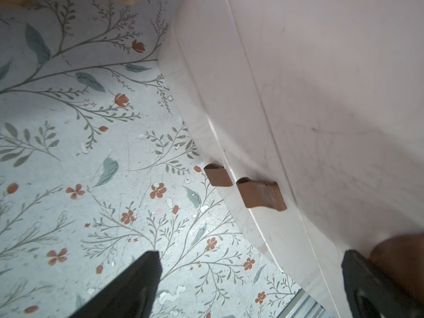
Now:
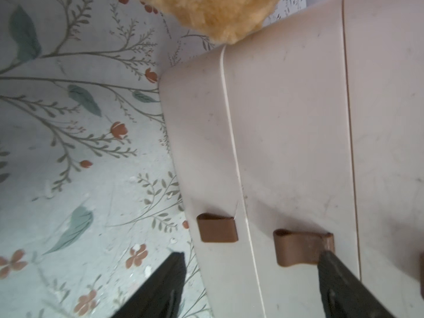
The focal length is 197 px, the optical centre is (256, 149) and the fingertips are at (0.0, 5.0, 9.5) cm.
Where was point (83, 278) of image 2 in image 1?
[121, 203]
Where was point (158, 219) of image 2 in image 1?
[170, 165]
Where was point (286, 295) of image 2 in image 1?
[270, 229]
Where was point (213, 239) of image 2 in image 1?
[216, 184]
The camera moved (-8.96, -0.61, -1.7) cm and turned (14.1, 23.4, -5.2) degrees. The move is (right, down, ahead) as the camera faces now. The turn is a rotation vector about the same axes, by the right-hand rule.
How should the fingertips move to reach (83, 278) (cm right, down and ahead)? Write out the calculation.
Same point in image 1: (121, 203)
Lens distortion: small
With the camera's turn undone = (121, 203) rotated by (-14.1, -23.4, 5.2) degrees = (-112, 287)
Parallax in x = -112 - 83 = -195 px
Pixels from centre = -112 - 256 = -368 px
Depth = (focal length · move right - pixels from centre · move ahead) / parallax = (197 · (-8.96) - (-368) · (-1.7)) / (-195) = (-1765.12 - 625.6) / (-195) = -2390.72 / (-195) = 12.3 cm
Right of the camera ≈ -10.8 cm
Down from the camera ≈ 7.6 cm
Offset = (right, down, depth) - fingertips = (-10.8, 7.6, 12.3) - (0.0, 5.0, 9.5) = (-10.8, 2.6, 2.8) cm
Would the fingertips close on that exact spot? no
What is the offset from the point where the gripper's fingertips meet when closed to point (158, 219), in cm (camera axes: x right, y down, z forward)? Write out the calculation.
Same point in image 1: (170, 165)
Lens distortion: small
With the camera's turn undone = (170, 165) rotated by (-14.1, -23.4, 5.2) degrees = (30, 216)
Parallax in x = 30 - 158 = -128 px
Pixels from centre = 30 - 256 = -226 px
Depth = (focal length · move right - pixels from centre · move ahead) / parallax = (197 · (-8.96) - (-226) · (-1.7)) / (-128) = (-1765.12 - 384.2) / (-128) = -2149.32 / (-128) = 16.8 cm
Right of the camera ≈ -8.3 cm
Down from the camera ≈ 5.6 cm
Offset = (right, down, depth) - fingertips = (-8.3, 5.6, 16.8) - (0.0, 5.0, 9.5) = (-8.3, 0.6, 7.3) cm
Would the fingertips close on that exact spot? no
